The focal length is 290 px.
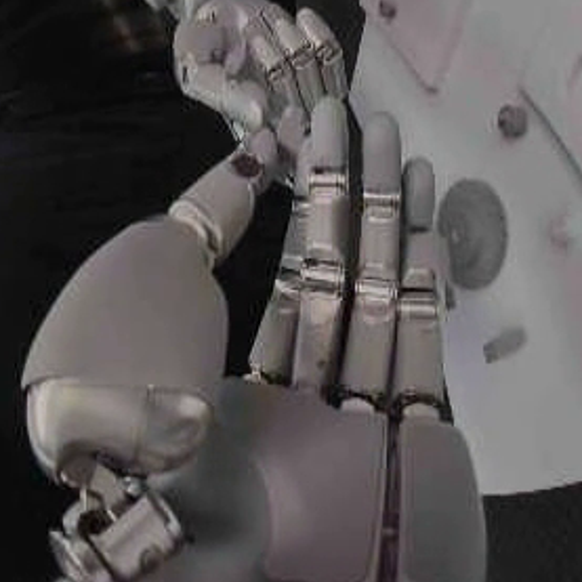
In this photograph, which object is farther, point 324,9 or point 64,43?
point 64,43

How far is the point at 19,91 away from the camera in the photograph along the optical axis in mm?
922

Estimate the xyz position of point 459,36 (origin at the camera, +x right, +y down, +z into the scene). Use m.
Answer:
(0.128, -0.133, 0.150)

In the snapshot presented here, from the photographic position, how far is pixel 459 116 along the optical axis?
0.571 feet

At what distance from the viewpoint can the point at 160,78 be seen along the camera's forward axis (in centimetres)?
108.2

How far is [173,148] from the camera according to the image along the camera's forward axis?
1.01m

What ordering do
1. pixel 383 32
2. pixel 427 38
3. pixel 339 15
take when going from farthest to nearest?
1. pixel 339 15
2. pixel 383 32
3. pixel 427 38

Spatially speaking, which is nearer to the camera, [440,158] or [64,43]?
[440,158]

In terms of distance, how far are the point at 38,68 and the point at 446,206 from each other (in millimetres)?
1771

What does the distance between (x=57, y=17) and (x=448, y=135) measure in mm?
1535

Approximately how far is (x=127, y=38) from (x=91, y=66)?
25.2cm

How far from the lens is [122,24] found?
0.84 metres

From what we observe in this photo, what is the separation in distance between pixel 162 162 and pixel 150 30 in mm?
515

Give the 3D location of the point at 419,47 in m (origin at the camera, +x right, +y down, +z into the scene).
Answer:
(0.112, -0.149, 0.183)

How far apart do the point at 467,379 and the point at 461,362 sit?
0.01 m

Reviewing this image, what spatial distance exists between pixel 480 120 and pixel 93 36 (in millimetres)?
1473

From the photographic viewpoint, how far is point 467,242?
171 mm

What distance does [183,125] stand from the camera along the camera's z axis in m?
1.06

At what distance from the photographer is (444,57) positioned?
0.543 ft

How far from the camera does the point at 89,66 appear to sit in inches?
37.15

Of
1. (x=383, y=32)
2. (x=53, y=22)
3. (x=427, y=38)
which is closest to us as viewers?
(x=427, y=38)

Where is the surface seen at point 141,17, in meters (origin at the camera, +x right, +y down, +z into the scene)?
(-0.612, -0.921, 0.839)

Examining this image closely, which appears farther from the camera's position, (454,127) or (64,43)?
(64,43)
